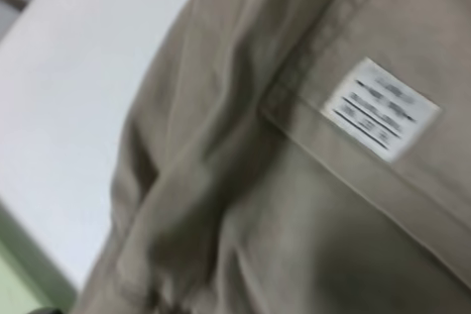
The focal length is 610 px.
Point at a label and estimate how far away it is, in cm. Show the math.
Position in the image: (381, 108)
Edges: (341, 82), (416, 138)
Apparent span = sqrt((416 - 341)^2 + (138 - 82)^2) = 94 px
Physical span: about 3.5 cm
Depth = focal length * physical span / apparent span = 610 * 3.5 / 94 = 22.7 cm
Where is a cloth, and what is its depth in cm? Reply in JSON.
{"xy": [375, 253], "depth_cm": 20.5}
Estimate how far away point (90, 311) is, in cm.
23.4
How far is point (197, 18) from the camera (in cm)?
25.1
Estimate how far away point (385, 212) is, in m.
0.209
